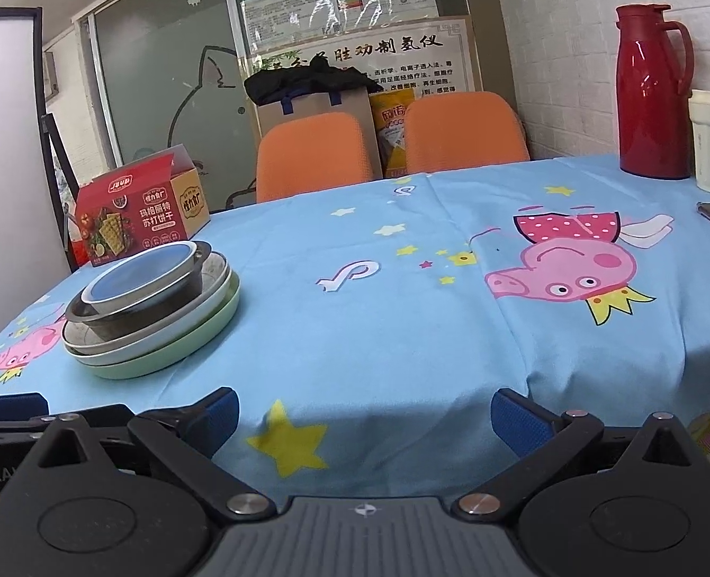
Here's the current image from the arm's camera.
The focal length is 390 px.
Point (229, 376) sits 253 millimetres from the camera.
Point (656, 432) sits 68 millimetres from the camera.
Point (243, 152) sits 1632 millimetres from the camera.
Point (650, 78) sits 417 millimetres from the camera.
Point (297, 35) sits 1352 millimetres from the camera.
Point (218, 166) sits 1669 millimetres from the camera.
